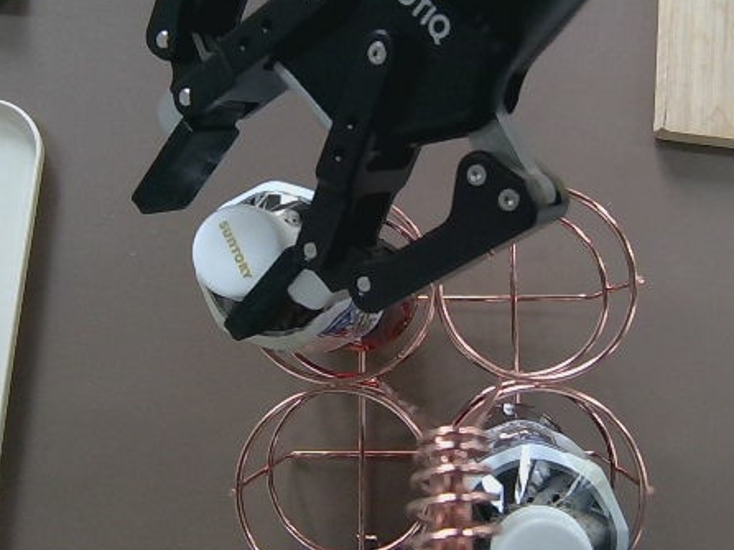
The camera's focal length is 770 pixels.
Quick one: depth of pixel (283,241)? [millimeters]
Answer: 242
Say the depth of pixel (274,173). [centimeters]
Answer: 46.9
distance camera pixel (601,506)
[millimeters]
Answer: 330
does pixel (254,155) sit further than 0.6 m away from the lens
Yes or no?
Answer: no
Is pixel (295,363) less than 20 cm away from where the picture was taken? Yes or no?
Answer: no
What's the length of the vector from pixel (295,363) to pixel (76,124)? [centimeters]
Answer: 19.9
